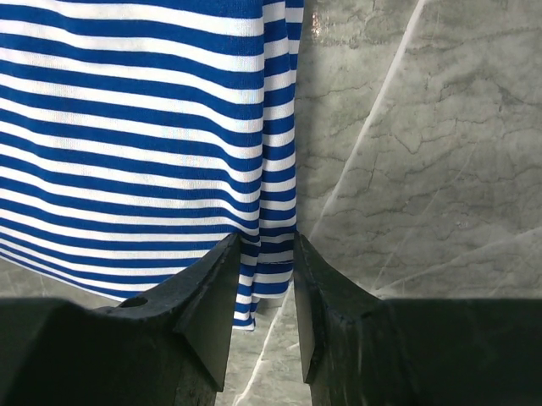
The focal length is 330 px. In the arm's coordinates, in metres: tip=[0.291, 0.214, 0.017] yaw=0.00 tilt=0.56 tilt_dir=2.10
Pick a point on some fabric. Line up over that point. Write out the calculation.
Fabric: at (147, 148)
Where the gripper would land: (265, 242)
Error right in the picture: about -0.045 m
Error up in the picture: about 0.043 m
Picture right, in the arm's axes = (cos(yaw), sin(yaw)) = (cos(0.00), sin(0.00)) = (1.000, 0.000)
Picture up, in the arm's axes = (-sin(yaw), cos(yaw)) = (0.000, 1.000)
Move = error right * picture right + error up * picture up = -0.045 * (1.000, 0.000) + 0.043 * (0.000, 1.000) = (-0.045, 0.043) m
Goal = tip + move = (0.291, 0.214) + (-0.045, 0.043) = (0.246, 0.257) m
Length of the move = sqrt((-0.045)^2 + 0.043^2) = 0.062 m
Already lined up (within 0.02 m)? 0.062 >= 0.02, so no
